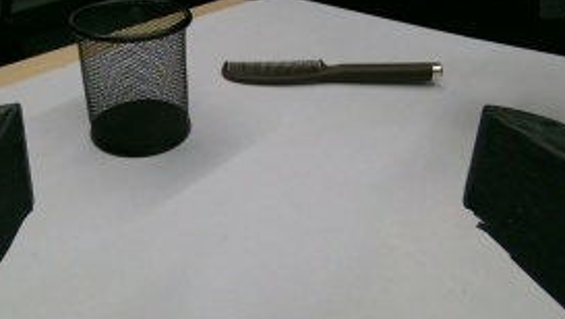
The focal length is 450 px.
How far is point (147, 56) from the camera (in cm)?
30.8
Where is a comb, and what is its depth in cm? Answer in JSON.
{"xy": [296, 73], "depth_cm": 45.1}
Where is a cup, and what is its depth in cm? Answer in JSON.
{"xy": [133, 114], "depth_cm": 32.8}
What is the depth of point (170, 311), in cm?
23.1
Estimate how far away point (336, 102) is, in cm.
42.2
